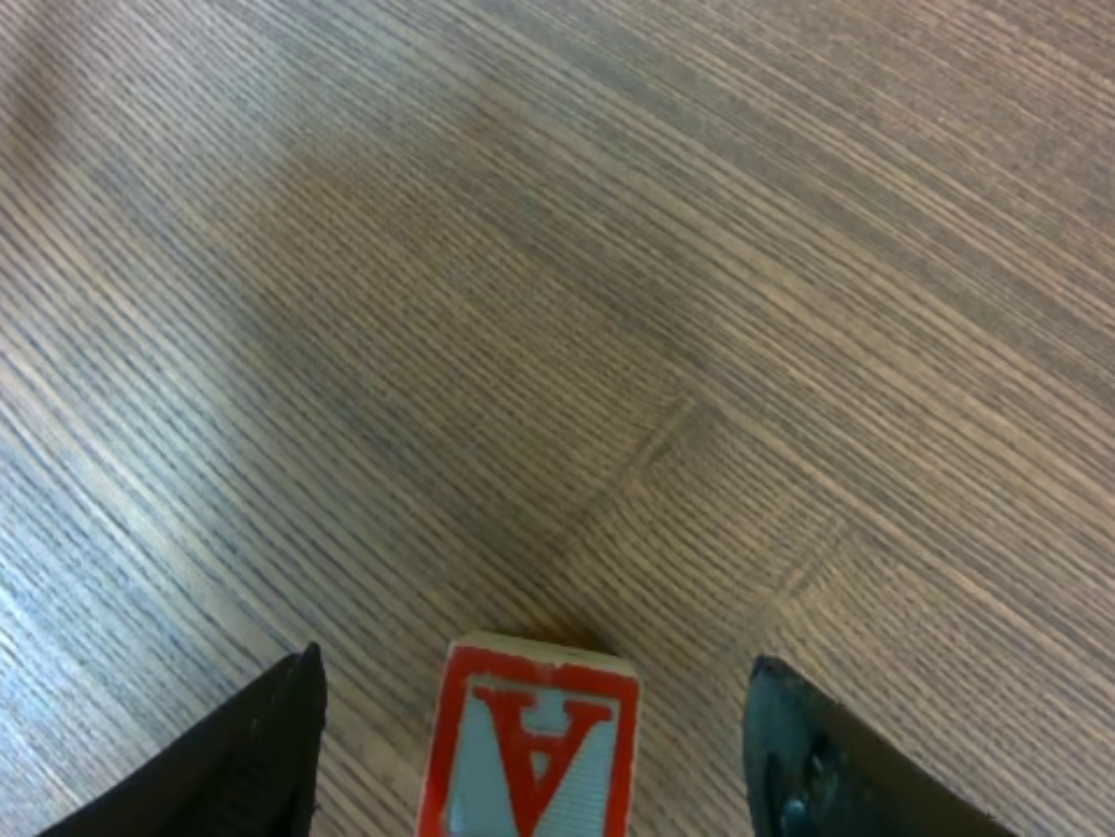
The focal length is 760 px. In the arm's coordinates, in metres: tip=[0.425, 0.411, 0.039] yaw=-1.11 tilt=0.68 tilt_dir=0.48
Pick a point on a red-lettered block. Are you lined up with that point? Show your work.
Red-lettered block: pixel (537, 756)
Where the gripper would land if lowered straight down: (534, 681)
Gap right in the image ≈ 0.000 m
Gap up in the image ≈ -0.010 m
Image right, in the arm's axes = (cos(yaw), sin(yaw)) = (cos(-1.11), sin(-1.11)) = (0.445, -0.896)
Image up, in the arm's axes = (-sin(yaw), cos(yaw)) = (0.896, 0.445)
Move = gap right × image right + gap up × image up = 0.000 × (0.445, -0.896) + (-0.010) × (0.896, 0.445) = (-0.009, -0.004) m
Goal = tip + move = (0.425, 0.411) + (-0.009, -0.004) = (0.416, 0.407) m
Distance to move = √((-0.009)² + (-0.004)²) = 0.010 m
Lined up (within 0.02 m)? 0.010 < 0.02, so yes
